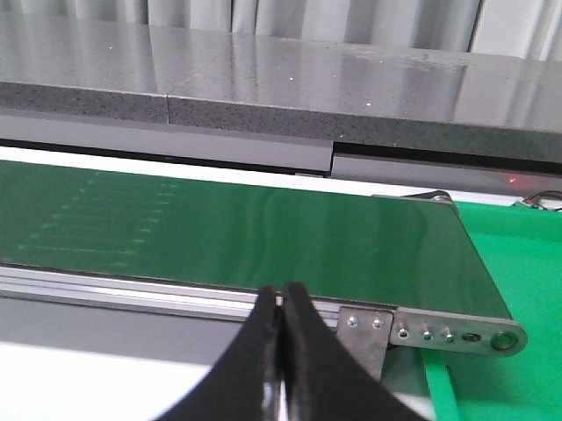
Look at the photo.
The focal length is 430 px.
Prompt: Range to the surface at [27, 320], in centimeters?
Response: Somewhere near 34.0cm.

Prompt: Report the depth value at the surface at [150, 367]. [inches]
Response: Approximately 12.2in.

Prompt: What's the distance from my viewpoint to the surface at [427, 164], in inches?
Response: Somewhere near 23.1in.

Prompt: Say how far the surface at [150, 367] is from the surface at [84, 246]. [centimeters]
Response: Approximately 9.7cm.

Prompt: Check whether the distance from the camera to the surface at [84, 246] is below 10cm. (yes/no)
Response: No

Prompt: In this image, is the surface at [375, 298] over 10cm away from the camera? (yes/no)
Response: Yes

